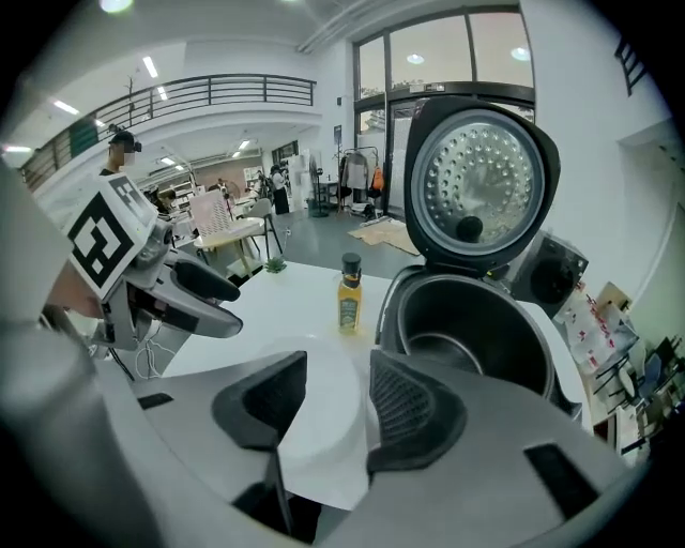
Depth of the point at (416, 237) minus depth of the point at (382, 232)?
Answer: about -2.54 meters
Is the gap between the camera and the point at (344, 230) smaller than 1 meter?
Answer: no
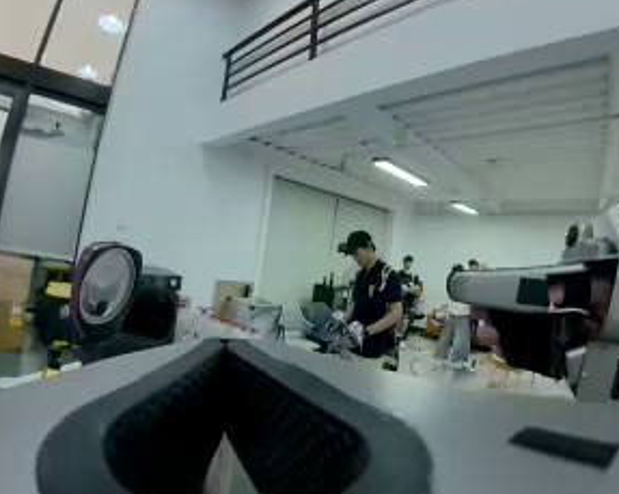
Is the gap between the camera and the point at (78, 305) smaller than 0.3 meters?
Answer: no
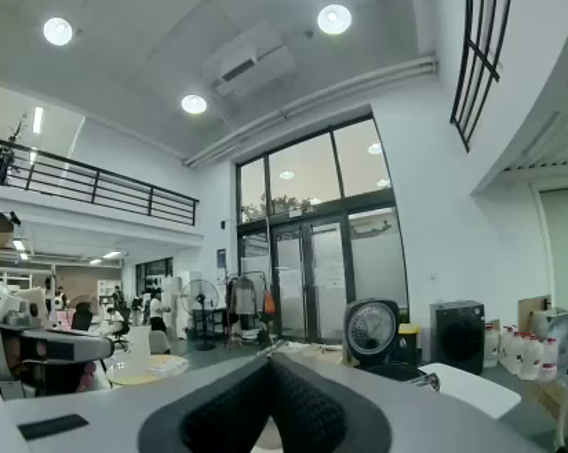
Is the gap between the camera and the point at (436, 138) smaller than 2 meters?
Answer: no
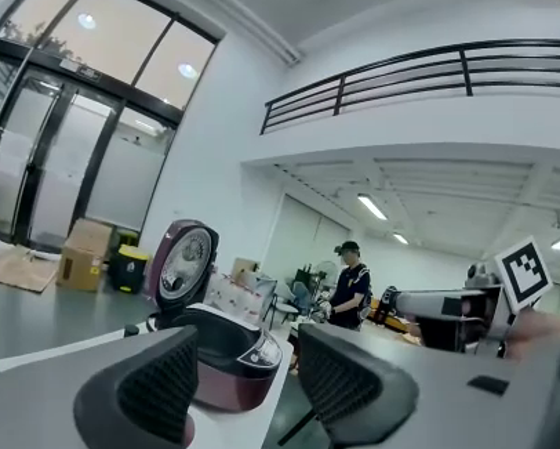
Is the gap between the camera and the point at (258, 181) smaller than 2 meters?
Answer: no
